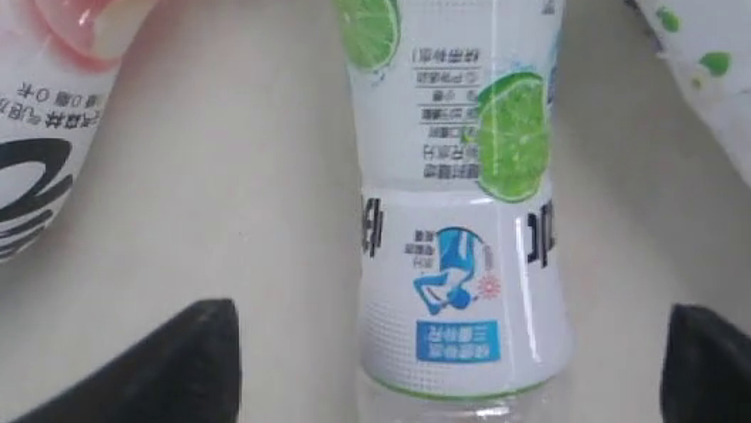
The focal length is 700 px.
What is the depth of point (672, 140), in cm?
24.5
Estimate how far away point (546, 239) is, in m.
0.201
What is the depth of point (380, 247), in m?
0.198
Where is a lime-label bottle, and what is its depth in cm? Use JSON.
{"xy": [455, 214], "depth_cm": 18.9}
